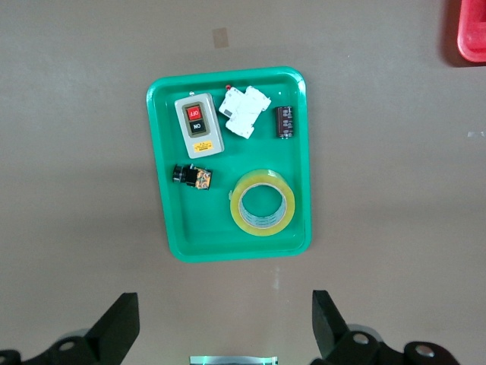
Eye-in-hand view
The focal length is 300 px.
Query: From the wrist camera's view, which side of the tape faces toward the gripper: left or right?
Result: left
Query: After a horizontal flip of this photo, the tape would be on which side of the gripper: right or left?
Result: left
